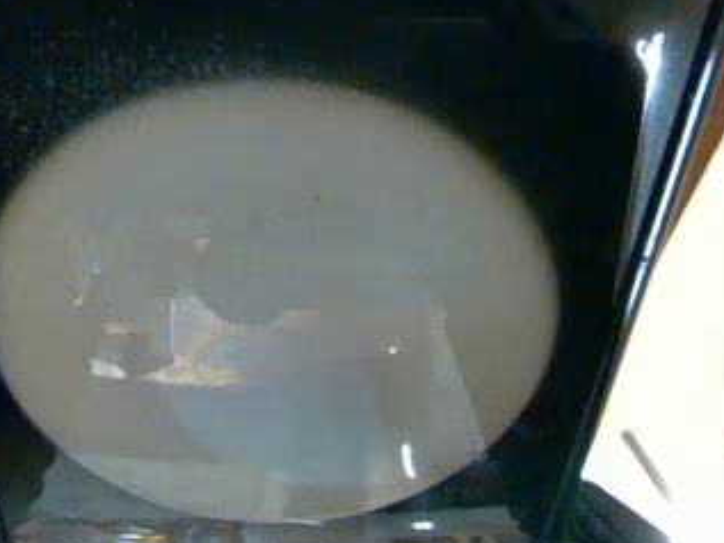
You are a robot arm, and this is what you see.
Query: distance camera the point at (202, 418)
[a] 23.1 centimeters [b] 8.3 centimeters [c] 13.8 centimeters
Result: b
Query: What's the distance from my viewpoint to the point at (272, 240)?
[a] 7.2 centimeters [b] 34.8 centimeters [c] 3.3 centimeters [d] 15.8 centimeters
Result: a
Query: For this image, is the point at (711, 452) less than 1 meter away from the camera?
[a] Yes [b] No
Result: b
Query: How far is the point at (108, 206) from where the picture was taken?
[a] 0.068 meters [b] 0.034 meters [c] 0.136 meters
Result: a
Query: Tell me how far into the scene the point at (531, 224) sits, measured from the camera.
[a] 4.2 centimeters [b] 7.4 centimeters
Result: b
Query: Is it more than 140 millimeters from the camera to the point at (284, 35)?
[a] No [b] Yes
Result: a
